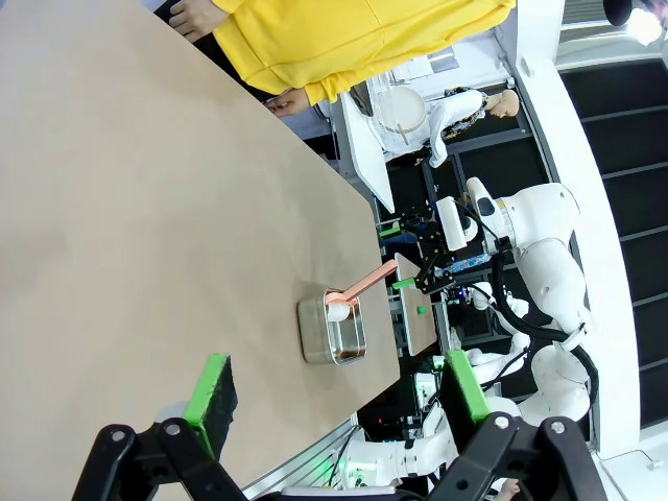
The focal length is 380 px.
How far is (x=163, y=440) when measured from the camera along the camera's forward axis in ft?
0.28

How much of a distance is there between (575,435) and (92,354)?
1.036 feet

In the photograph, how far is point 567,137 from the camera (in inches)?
154.80

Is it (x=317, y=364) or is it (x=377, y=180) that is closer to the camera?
(x=317, y=364)

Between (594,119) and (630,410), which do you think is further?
(594,119)

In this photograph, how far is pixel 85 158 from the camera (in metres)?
0.28

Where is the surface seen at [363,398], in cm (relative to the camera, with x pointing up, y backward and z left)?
(-31.5, -80.3, -6.8)

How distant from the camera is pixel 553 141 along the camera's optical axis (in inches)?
156.75

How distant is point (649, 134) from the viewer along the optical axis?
3.60 metres

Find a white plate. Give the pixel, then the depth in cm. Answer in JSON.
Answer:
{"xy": [402, 108], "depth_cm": 169.8}

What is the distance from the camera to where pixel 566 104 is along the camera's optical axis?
396.1 centimetres

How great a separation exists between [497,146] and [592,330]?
4583 mm

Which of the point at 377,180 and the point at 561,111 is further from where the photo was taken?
the point at 561,111

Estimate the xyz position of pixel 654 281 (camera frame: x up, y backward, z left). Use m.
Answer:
(-0.307, -3.463, -3.966)

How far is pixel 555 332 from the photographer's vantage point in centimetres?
58.1

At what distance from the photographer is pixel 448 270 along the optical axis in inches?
24.82

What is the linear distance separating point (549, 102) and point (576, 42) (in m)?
1.13

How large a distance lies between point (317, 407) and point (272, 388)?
144mm
